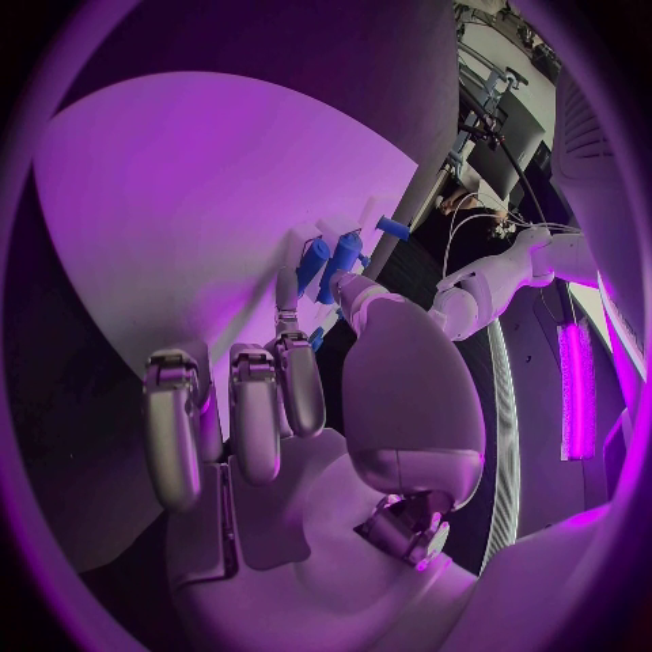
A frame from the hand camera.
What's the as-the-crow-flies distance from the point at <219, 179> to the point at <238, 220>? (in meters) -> 0.021 m
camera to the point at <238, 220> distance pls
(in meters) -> 0.076 m
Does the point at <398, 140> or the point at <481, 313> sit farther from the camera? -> The point at <481, 313>
